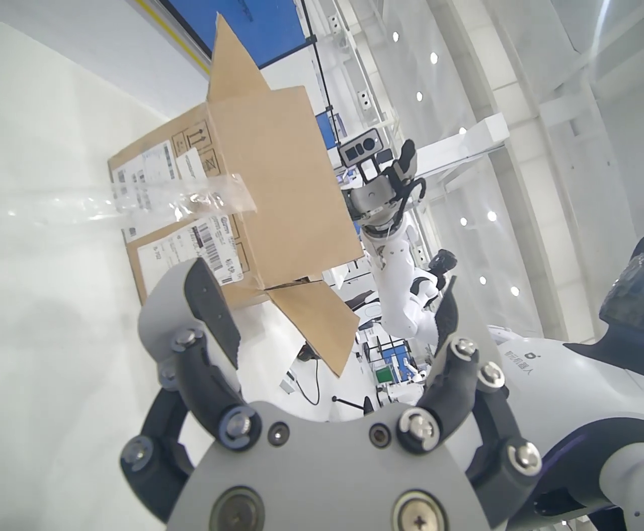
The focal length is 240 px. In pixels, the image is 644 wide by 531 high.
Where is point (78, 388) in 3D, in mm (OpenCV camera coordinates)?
(-226, 111, 199)

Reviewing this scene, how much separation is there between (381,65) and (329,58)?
3.749 feet

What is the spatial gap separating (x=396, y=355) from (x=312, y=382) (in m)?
3.510

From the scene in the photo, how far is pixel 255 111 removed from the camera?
0.285m

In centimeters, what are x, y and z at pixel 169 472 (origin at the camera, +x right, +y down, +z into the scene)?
(-4.4, 5.7, 6.1)

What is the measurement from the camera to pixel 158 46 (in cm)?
161.0

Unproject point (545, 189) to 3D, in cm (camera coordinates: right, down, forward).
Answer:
(358.7, -125.3, 379.5)

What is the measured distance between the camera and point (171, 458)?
0.065m

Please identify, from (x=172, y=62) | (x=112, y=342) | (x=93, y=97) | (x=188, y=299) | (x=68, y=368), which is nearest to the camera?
(x=188, y=299)

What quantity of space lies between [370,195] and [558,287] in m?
5.458

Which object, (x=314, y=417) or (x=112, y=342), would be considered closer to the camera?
(x=112, y=342)

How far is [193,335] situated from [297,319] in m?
0.215

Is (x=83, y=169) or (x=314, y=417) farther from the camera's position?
(x=314, y=417)

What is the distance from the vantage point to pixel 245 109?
283 millimetres

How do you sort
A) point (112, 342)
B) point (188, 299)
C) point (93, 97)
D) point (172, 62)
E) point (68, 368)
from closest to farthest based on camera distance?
1. point (188, 299)
2. point (68, 368)
3. point (112, 342)
4. point (93, 97)
5. point (172, 62)

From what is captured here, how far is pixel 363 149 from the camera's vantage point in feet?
1.192

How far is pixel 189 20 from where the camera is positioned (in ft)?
5.967

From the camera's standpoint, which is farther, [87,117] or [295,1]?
[295,1]

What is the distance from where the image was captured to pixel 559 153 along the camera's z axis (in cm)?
343.0

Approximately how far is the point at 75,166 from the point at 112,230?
8.1cm

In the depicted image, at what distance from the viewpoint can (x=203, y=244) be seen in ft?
0.953

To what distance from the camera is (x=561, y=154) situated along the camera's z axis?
3.419 m

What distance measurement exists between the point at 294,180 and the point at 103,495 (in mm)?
355
